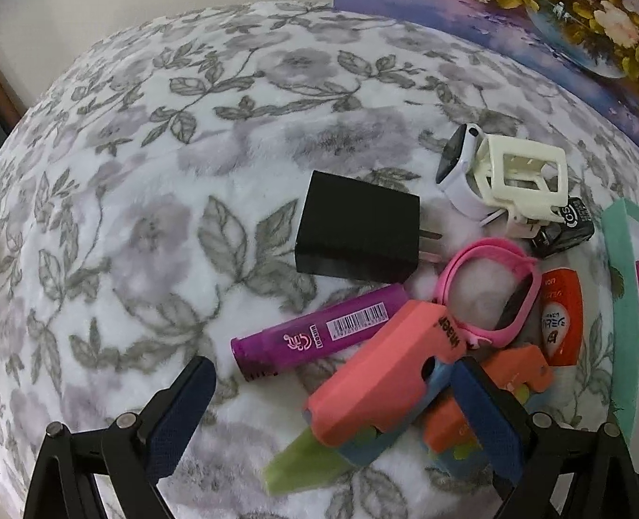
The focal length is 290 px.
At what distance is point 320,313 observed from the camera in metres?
0.123

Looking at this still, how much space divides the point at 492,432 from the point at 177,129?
0.246 metres

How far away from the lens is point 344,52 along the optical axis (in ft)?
0.710

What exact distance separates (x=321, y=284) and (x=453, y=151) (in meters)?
0.104

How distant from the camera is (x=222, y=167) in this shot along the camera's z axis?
158 mm

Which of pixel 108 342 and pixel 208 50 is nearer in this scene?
pixel 108 342

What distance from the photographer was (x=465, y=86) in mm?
201

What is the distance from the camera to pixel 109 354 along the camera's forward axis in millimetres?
124

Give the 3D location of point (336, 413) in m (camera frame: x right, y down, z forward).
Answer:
(0.006, 0.054, 0.093)

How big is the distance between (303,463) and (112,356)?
0.379 ft

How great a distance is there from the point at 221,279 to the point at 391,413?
9.9 centimetres

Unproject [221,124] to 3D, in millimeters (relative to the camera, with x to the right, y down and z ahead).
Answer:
(-69, -95, 181)

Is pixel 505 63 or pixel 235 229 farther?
pixel 505 63

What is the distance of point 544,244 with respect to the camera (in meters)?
0.132

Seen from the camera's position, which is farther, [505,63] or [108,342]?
[505,63]

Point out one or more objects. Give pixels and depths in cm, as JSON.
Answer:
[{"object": "black charger", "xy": [356, 231], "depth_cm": 11.8}, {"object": "coral-and-blue cutter", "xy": [380, 388], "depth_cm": 9.6}]

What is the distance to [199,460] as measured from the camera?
10.6cm

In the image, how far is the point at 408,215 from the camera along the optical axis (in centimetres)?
12.3
